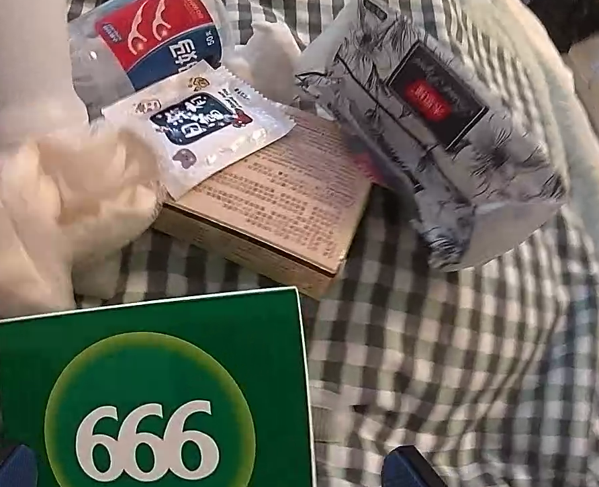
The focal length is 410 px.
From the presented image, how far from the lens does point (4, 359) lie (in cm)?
10.7

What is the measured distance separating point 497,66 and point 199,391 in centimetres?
32.9

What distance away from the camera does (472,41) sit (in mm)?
292

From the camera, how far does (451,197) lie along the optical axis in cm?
16.3

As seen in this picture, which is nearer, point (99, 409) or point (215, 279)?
point (99, 409)

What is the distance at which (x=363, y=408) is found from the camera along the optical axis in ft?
0.563

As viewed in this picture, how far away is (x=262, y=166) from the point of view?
0.573 ft

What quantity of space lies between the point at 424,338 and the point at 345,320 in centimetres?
3.8

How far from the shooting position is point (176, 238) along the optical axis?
179 mm

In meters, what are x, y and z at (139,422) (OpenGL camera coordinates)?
(-0.047, -0.053, -0.107)

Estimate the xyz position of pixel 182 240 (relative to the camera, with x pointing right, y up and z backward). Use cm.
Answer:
(-5.2, 0.2, -18.0)

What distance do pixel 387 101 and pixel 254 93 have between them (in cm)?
6.2

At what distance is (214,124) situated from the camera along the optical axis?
0.575ft

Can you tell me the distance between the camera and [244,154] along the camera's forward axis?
172 millimetres

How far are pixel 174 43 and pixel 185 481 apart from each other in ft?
0.622

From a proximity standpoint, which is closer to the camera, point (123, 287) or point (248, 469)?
point (248, 469)

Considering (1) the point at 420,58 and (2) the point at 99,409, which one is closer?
(2) the point at 99,409

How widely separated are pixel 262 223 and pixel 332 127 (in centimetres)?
6.1

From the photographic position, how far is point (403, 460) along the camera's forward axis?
0.093 metres

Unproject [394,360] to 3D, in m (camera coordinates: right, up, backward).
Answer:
(0.044, -0.051, -0.178)

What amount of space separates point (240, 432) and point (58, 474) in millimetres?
62
